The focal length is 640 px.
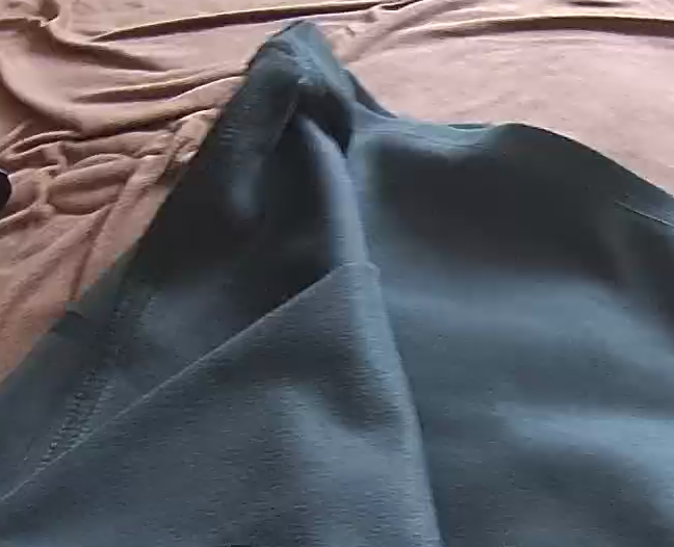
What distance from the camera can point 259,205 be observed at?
0.724 ft

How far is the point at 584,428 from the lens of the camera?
0.175 meters

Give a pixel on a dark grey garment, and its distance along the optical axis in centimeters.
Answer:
(435, 369), 19.1 centimeters

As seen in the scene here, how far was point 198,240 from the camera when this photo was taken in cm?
21.9

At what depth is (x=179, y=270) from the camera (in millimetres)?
218

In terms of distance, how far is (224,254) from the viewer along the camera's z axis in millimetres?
217

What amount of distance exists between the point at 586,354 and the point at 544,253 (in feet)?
0.136

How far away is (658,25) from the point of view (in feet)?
1.363

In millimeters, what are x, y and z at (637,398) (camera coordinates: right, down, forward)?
(91, 35, 183)

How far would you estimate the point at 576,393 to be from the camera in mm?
185

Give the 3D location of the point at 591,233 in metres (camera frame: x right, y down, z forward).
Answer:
(0.086, -0.016, 0.214)

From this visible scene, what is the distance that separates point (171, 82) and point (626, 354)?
1.012 ft

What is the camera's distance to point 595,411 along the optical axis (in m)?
0.180
